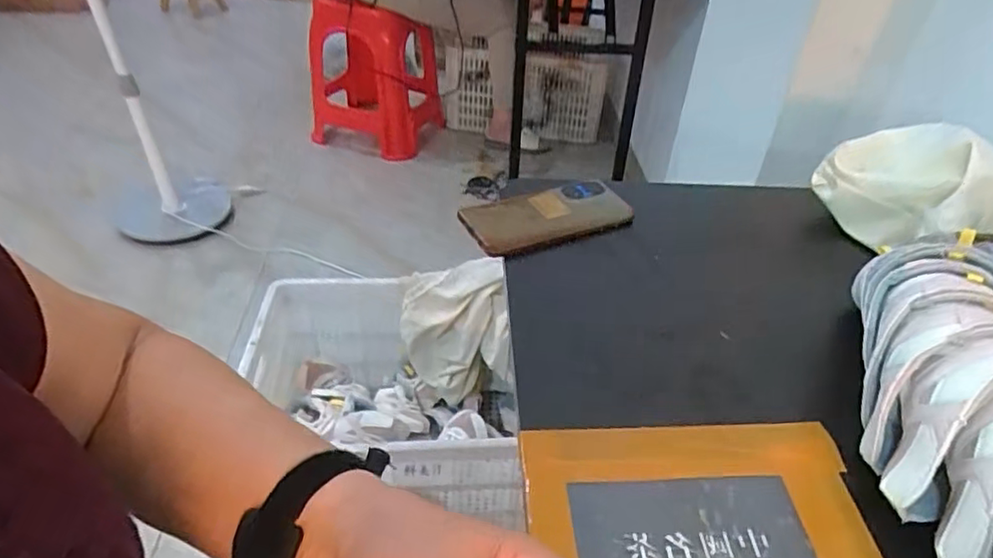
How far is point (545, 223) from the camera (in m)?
0.594
